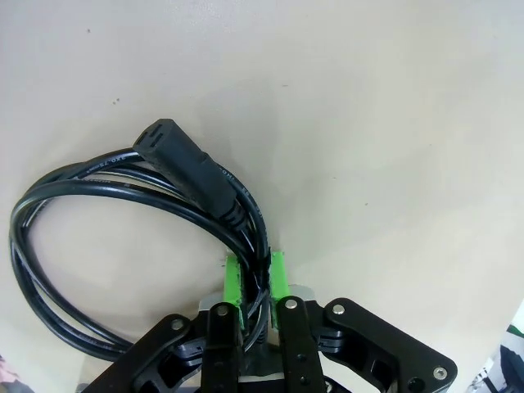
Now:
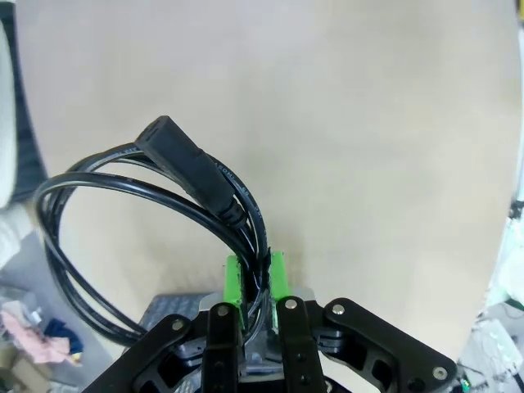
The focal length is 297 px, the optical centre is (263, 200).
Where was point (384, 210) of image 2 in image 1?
[426, 272]
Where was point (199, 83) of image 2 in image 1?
[105, 41]
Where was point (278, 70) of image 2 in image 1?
[279, 15]
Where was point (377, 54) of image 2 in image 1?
[453, 18]
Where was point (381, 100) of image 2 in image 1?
[454, 98]
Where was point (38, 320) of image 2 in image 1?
out of view
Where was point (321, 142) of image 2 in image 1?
[351, 170]
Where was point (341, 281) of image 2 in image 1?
hidden
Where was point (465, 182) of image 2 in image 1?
[520, 222]
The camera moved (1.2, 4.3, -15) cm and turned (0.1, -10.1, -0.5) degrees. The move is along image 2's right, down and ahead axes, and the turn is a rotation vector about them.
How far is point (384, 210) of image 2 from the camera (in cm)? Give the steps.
Same point in image 1: (426, 272)
Lens distortion: too large to triangulate
Depth by eye ≈ 31.5 cm
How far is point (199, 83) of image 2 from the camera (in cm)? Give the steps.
Same point in image 1: (105, 41)
Lens distortion: too large to triangulate
Depth by eye ≈ 26.4 cm
